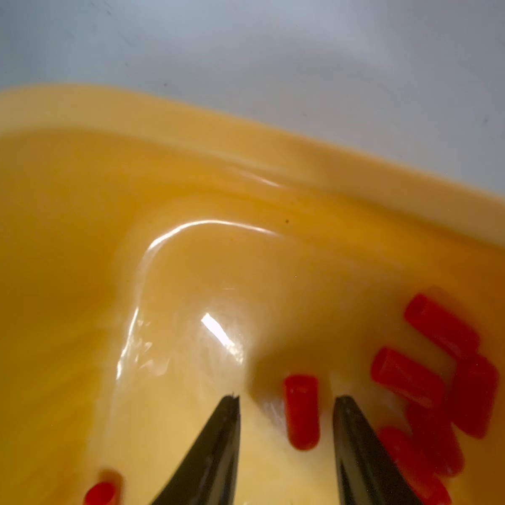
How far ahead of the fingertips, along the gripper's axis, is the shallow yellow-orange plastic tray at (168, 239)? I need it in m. About 0.029 metres along the axis.
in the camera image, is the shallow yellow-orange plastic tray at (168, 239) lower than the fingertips No.
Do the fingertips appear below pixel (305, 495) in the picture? No.
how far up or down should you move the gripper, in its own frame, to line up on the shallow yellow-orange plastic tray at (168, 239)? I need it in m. Go 0.046 metres up.
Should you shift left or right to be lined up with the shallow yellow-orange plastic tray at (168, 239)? Left, no doubt.
